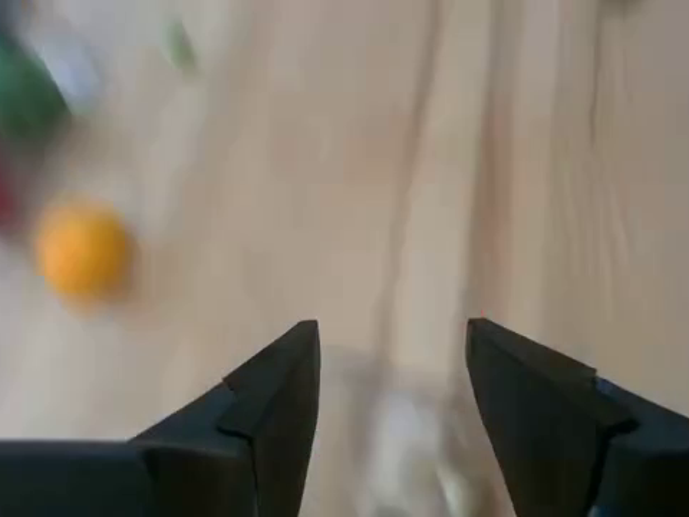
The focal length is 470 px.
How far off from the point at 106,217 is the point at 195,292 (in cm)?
8.9

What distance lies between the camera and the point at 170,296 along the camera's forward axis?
13.56 inches

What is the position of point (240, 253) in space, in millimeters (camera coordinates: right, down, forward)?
(-76, -4, 339)

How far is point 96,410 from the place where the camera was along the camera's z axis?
1.082ft

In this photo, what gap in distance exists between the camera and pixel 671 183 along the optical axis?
0.891 ft

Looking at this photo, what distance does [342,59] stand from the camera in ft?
1.228

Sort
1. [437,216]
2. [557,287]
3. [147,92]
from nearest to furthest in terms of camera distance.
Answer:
[557,287]
[437,216]
[147,92]

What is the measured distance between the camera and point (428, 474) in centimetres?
25.3

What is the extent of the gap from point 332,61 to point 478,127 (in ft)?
0.446

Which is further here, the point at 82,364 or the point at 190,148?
the point at 190,148

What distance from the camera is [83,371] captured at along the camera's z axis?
1.128 feet

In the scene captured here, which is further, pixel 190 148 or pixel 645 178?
pixel 190 148

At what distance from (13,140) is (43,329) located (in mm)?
180

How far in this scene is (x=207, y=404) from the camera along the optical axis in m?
0.067

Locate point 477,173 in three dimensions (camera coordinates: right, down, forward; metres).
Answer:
(0.088, -0.057, 0.308)

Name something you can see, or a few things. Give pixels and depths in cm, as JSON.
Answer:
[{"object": "orange", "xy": [82, 250], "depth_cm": 32.6}]

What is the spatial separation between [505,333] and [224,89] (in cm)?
37.2

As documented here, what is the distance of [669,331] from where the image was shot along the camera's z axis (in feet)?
0.808
